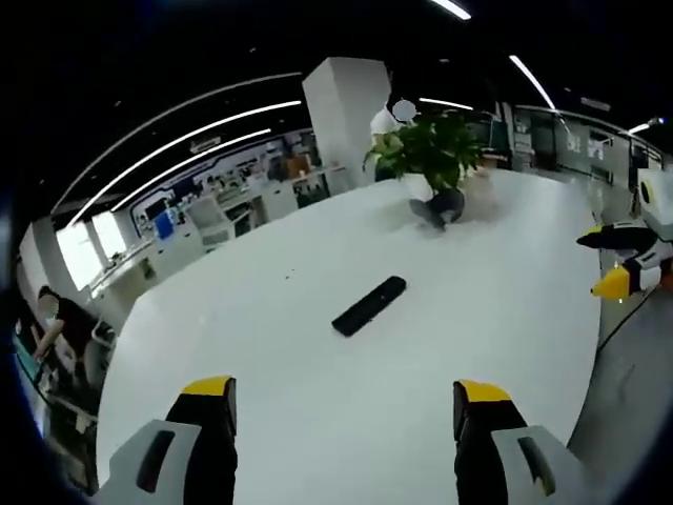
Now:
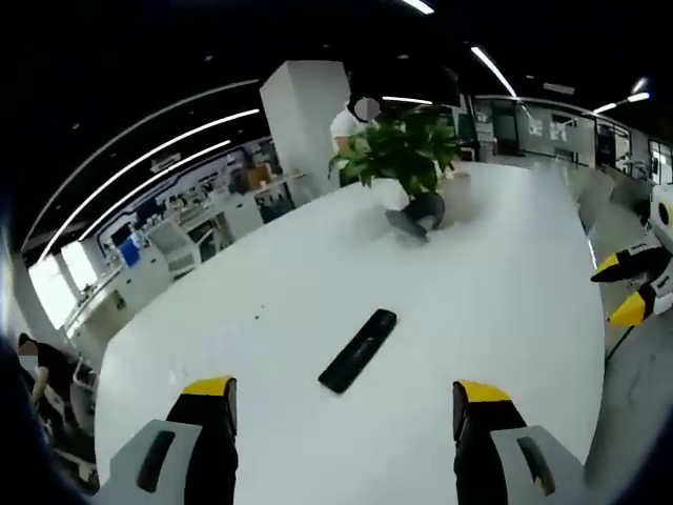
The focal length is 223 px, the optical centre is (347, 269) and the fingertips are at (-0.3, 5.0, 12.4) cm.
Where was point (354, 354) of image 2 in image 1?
[365, 307]
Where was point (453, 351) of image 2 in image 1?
[453, 326]
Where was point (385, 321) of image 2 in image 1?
[395, 286]
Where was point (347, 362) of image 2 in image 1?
[357, 313]
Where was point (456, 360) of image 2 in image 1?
[455, 334]
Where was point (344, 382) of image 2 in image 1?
[354, 327]
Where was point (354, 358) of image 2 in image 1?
[365, 311]
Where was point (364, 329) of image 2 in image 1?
[376, 290]
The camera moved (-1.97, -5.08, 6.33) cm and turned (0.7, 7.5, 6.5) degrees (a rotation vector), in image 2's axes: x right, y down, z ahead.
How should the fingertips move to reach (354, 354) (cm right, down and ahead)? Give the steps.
In image 1: (365, 307)
Lens distortion: too large to triangulate
Estimated depth: about 29.0 cm
Right of the camera: about 0.9 cm
Down from the camera: about 11.6 cm
From the fingertips = (right, down, depth) - fingertips = (0.9, 11.6, 29.0) - (-0.3, 5.0, 12.4) = (1.2, 6.6, 16.6) cm
Between the fingers? no
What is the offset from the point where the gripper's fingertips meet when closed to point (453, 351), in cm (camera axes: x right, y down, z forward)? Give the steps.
In image 1: (453, 326)
Lens distortion: too large to triangulate
Estimated depth: about 25.9 cm
Right of the camera: about 14.1 cm
Down from the camera: about 11.0 cm
From the fingertips = (right, down, depth) - fingertips = (14.1, 11.0, 25.9) - (-0.3, 5.0, 12.4) = (14.4, 6.0, 13.5) cm
Between the fingers? no
